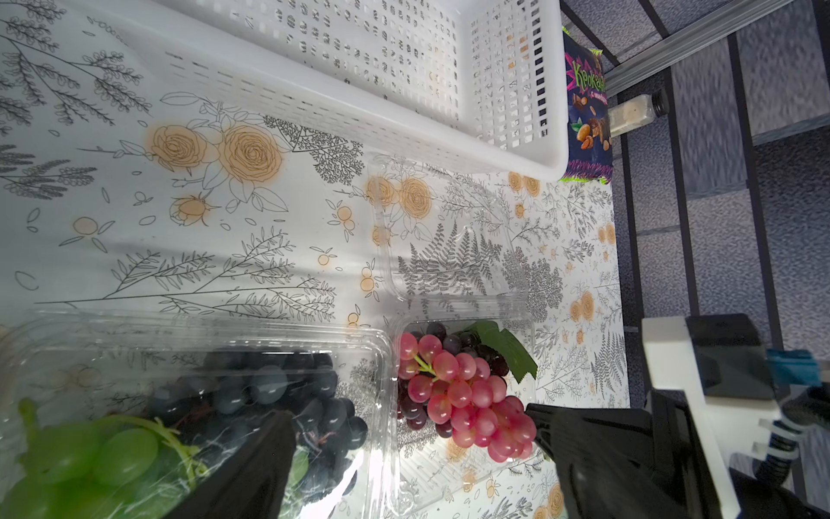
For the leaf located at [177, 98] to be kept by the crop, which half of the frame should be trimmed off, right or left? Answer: right
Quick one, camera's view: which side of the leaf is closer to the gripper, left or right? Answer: right
